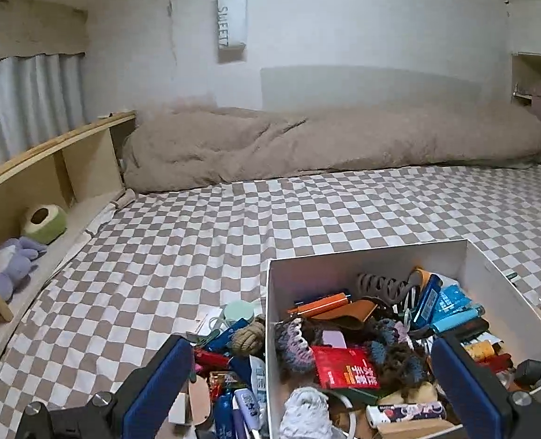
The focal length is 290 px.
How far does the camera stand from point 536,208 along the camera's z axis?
24.56 inches

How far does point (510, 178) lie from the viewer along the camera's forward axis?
84.3cm

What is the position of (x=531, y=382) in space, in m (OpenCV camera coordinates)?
(0.276, 0.167, 0.172)

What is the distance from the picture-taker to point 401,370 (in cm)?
23.1

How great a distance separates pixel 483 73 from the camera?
1098 mm

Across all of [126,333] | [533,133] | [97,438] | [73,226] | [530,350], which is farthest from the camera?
[533,133]

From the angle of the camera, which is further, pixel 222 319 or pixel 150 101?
pixel 150 101

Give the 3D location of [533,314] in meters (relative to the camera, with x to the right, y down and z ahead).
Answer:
(0.299, 0.100, 0.212)

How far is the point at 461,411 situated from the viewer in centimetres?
6.3

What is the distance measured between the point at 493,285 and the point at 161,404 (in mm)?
405

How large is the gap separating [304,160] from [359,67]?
577 millimetres

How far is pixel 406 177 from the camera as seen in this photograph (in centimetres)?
91.6

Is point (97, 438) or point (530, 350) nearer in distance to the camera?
point (97, 438)

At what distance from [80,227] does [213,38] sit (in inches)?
36.80

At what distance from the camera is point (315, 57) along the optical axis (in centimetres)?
112.9

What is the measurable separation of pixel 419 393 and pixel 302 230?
475mm

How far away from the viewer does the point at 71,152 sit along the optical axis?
3.017 ft

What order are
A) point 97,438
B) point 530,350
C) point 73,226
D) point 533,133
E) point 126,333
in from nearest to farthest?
point 97,438, point 530,350, point 126,333, point 73,226, point 533,133

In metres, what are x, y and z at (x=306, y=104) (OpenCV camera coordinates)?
(0.149, -0.523, 1.221)

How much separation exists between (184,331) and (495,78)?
182.5 centimetres

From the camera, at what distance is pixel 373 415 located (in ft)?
0.663

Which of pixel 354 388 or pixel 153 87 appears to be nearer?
pixel 354 388

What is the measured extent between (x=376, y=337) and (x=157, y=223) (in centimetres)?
66.6
